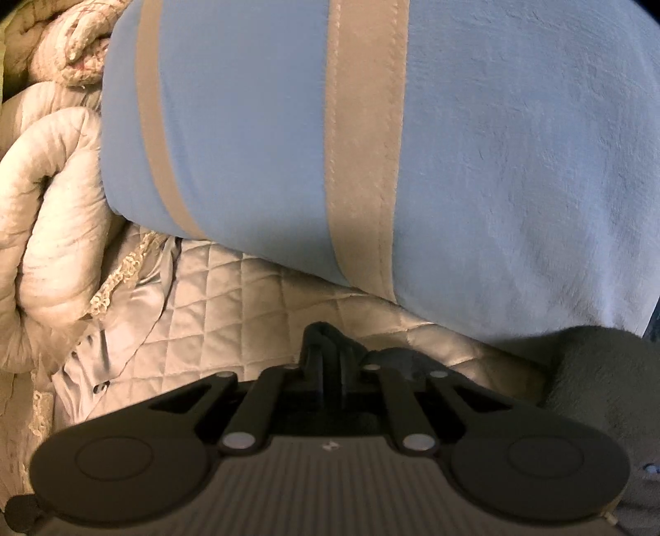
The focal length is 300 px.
1. How far does the quilted cover at (231, 297) lie from the point of view of this shot?
a: 0.418 meters
b: 0.640 meters
c: 0.273 meters
c
2. How far does pixel (559, 395) lie from the point of view of this shot?
a: 0.105 meters
b: 0.219 meters
c: 0.050 meters
a
3. How far does pixel (225, 106) lie from the point of view of this shot?
a: 0.253 meters
b: 0.093 meters
c: 0.154 meters
d: 0.056 meters
c
4. How far does pixel (430, 63) lie from the point of view of this shot?
a: 0.062 meters
b: 0.217 meters
c: 0.143 meters
d: 0.094 meters
d
